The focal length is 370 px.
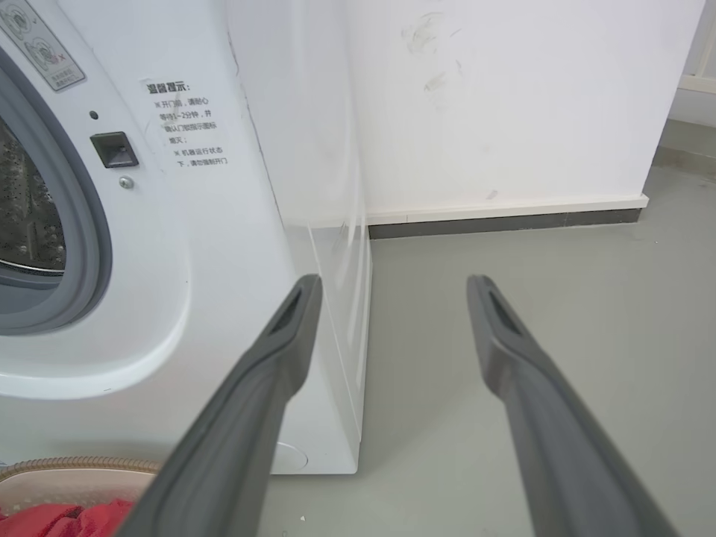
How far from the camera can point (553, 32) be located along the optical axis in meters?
0.64

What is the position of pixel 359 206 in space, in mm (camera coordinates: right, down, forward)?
(2, -116, 684)

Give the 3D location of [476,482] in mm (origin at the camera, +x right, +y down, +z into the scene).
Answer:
(161, 293, 490)

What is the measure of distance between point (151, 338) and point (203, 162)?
0.706ft

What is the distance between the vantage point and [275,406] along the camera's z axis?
8.0 cm

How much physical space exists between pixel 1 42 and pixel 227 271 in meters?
0.18

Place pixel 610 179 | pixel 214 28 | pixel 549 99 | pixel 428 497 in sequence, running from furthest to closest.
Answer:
pixel 610 179
pixel 549 99
pixel 428 497
pixel 214 28

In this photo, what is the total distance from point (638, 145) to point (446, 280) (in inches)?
20.11

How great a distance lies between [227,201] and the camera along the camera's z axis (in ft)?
0.78

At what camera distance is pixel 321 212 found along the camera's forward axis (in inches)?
14.37

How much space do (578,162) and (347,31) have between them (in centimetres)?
56.3

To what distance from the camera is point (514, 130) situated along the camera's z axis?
2.477ft

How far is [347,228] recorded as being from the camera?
0.53 meters

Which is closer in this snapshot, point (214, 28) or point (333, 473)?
point (214, 28)

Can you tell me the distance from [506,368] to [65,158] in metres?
0.30

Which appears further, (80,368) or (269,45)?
(80,368)

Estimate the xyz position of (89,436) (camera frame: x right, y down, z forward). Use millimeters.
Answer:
(-327, 205, 465)

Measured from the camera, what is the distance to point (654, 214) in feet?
2.86

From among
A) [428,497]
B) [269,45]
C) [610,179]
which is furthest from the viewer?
[610,179]

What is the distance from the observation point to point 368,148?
0.82 metres

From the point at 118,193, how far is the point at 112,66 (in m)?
0.10

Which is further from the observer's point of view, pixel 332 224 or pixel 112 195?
pixel 332 224

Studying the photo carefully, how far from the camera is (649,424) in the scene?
500 millimetres
